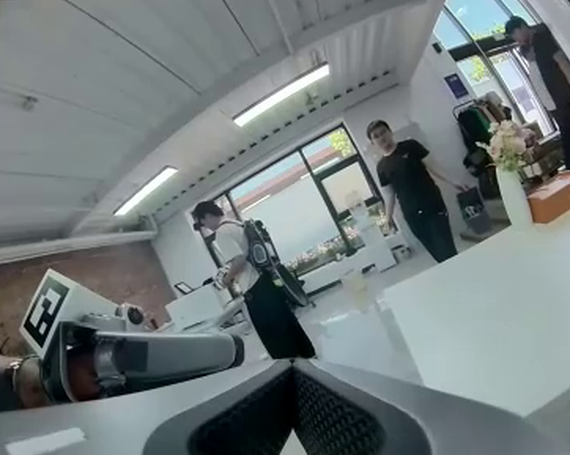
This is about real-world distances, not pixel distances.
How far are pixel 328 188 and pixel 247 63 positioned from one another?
2705mm

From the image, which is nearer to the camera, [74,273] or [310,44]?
[310,44]

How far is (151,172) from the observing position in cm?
336.1

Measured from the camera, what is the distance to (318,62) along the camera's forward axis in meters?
2.743

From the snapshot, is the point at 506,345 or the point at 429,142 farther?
the point at 429,142

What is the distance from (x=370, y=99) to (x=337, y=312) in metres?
3.682

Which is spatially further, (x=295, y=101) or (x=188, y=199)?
(x=188, y=199)

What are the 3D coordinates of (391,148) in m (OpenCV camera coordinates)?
(0.951, -0.719, 1.981)

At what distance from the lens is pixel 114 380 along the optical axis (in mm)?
116

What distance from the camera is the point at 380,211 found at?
4.203 meters

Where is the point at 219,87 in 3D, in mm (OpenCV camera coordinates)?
(-711, -1520, 2345)

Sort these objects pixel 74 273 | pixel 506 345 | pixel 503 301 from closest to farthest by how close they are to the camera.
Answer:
pixel 506 345 < pixel 503 301 < pixel 74 273

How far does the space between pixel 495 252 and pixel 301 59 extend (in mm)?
2953

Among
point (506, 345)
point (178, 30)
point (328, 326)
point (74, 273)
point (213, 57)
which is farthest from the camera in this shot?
point (74, 273)

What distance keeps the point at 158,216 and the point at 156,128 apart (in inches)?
110.00

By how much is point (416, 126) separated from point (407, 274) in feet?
7.316

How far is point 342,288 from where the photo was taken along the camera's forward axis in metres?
3.725

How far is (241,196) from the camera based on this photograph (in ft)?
15.747

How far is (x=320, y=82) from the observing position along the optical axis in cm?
324.4

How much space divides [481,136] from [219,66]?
12.809 ft

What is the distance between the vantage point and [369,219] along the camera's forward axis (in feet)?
11.691

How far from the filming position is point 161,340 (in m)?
0.131

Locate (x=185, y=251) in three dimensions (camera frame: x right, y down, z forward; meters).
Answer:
(-2.139, 0.493, 4.864)
